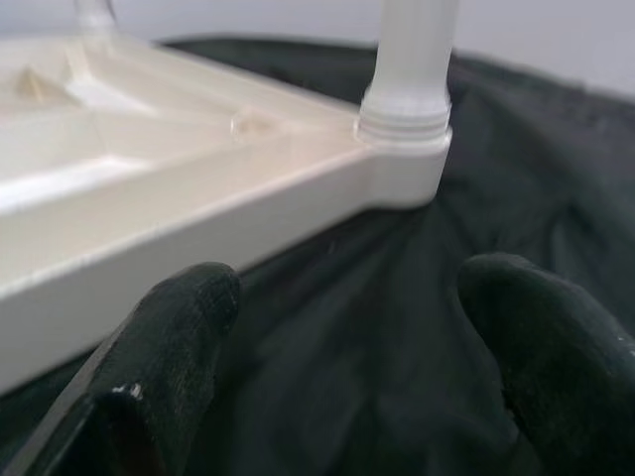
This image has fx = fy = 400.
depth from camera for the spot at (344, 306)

14.8 centimeters

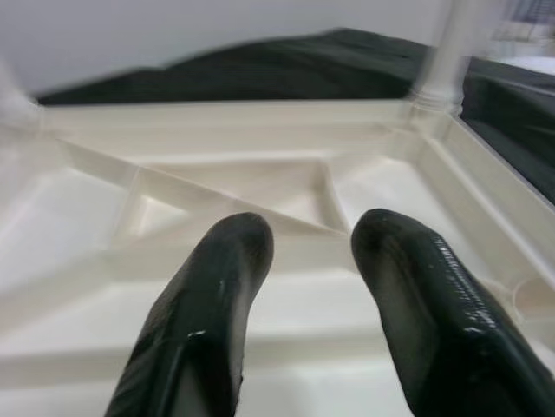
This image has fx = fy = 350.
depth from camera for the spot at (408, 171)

31.3 centimeters

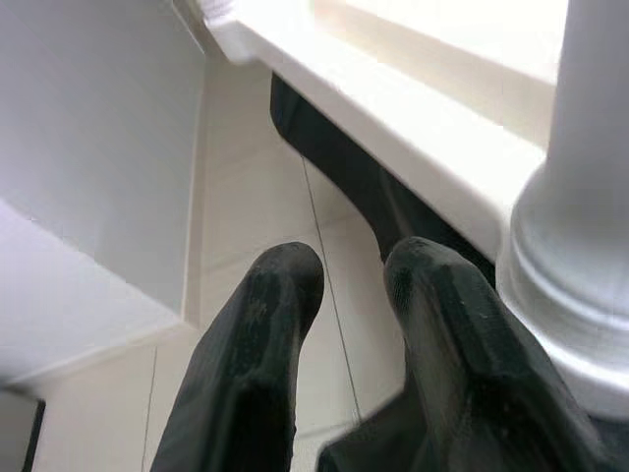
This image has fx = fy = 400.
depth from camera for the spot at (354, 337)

84.5 centimeters

